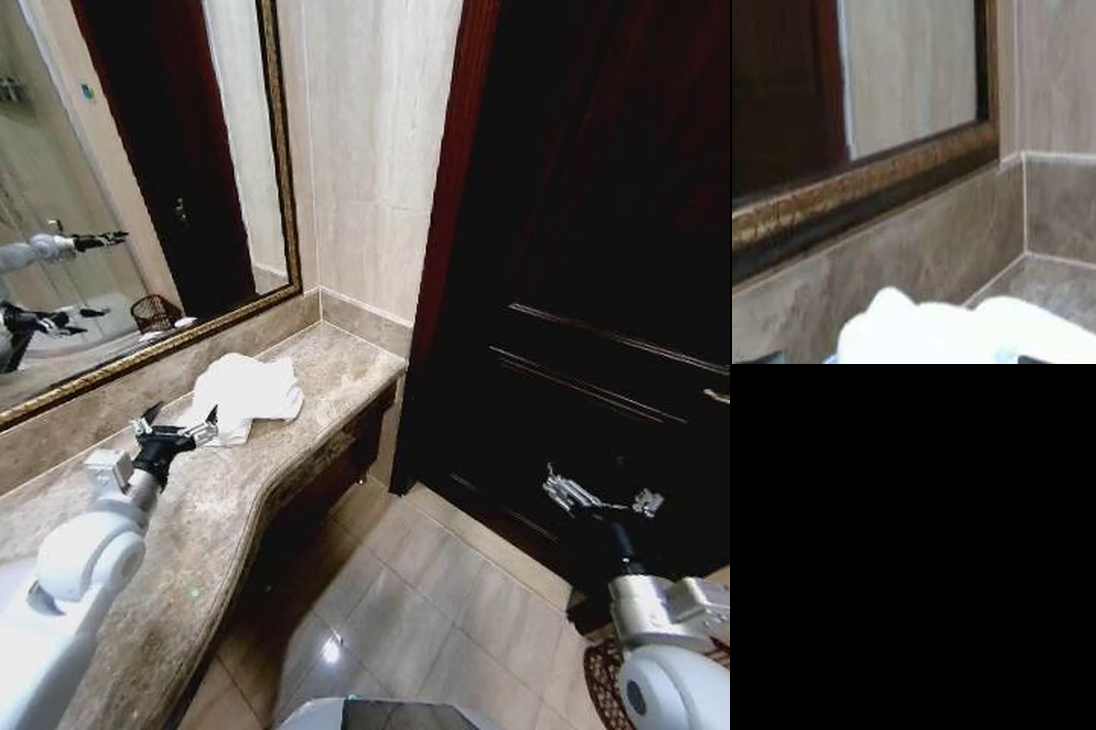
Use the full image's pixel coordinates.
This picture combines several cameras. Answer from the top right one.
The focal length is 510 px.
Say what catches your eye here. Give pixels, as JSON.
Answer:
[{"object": "towel", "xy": [957, 360]}]

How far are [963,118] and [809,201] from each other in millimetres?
463

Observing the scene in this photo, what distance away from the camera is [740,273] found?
0.397m

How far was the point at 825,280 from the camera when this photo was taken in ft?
1.560

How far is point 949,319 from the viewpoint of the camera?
40.2 centimetres

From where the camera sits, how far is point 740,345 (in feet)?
1.313

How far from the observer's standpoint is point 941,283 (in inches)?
24.97

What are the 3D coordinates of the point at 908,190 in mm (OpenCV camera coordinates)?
(-8, 7, 568)

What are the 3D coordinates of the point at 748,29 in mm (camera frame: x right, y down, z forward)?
(-425, -293, 1288)

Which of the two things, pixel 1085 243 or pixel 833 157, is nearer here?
pixel 1085 243

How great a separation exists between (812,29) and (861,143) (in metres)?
0.295

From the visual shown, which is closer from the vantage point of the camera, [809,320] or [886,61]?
[809,320]

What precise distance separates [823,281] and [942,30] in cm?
49.5

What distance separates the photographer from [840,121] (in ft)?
3.315

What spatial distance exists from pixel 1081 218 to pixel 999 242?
0.123 metres

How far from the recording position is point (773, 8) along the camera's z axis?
1217 millimetres

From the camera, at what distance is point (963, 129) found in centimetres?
65.6

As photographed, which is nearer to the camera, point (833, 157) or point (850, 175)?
point (850, 175)
